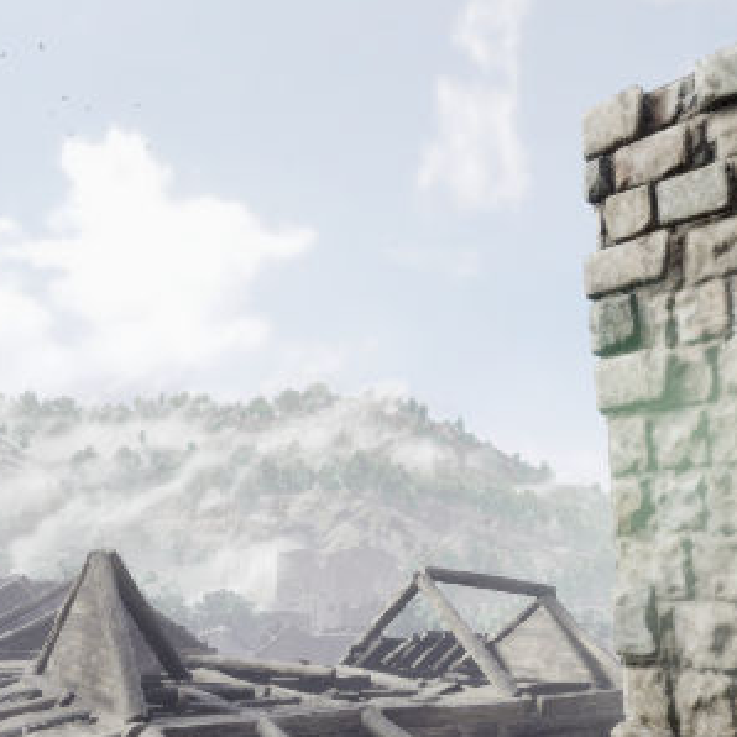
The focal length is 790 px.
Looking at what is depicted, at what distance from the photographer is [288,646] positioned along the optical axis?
5913 centimetres

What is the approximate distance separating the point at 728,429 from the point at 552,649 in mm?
21776

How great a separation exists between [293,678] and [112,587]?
728cm

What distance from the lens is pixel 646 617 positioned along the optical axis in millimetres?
4989

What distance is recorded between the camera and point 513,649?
85.6 feet

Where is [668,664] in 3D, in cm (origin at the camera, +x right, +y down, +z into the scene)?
(192, 188, 486)

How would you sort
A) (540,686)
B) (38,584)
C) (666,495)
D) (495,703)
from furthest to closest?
1. (38,584)
2. (540,686)
3. (495,703)
4. (666,495)

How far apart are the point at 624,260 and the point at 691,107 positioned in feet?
3.88

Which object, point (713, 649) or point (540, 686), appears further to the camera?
point (540, 686)

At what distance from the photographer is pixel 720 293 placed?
507 centimetres

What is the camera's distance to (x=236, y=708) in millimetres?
16917

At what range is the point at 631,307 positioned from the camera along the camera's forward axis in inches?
216

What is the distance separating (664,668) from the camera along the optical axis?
4879 mm

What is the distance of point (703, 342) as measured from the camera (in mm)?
5090

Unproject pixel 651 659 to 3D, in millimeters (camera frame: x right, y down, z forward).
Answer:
(1840, 1876, 4947)

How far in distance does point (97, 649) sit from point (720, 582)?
1545 centimetres

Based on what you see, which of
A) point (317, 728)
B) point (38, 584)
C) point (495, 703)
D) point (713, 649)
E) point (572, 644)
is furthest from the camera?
point (38, 584)

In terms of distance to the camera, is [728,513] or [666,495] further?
[666,495]

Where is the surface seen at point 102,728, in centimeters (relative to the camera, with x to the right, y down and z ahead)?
(-491, 676, 1535)

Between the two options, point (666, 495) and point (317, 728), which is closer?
point (666, 495)

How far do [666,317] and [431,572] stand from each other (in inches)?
768

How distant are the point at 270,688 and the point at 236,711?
3.51 meters

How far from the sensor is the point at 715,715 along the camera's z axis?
15.1 feet
